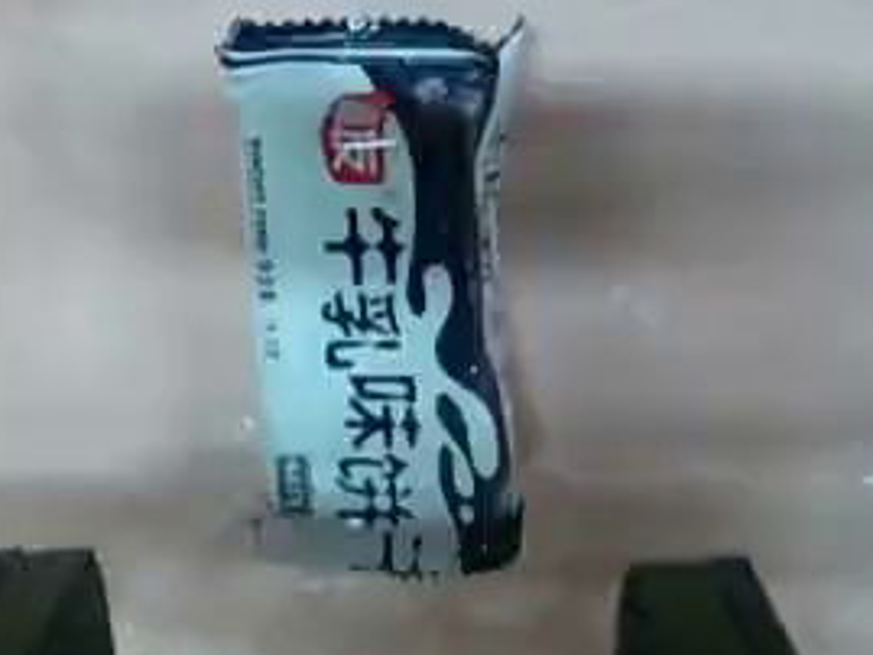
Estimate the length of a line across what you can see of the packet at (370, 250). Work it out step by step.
Real span ≈ 8.8 cm
Opposite edges: (369, 20), (373, 568)
Span in pixels = sqrt((373 - 369)^2 + (568 - 20)^2) = 548 px
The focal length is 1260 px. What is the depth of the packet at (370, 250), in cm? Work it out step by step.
Depth = focal length * real span / span in pixels = 1260 * 8.8 / 548 = 20.2 cm
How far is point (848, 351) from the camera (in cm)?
21.5
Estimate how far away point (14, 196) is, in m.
0.218
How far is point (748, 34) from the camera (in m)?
0.207
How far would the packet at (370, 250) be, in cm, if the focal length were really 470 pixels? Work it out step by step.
Depth = focal length * real span / span in pixels = 470 * 8.8 / 548 = 7.5 cm
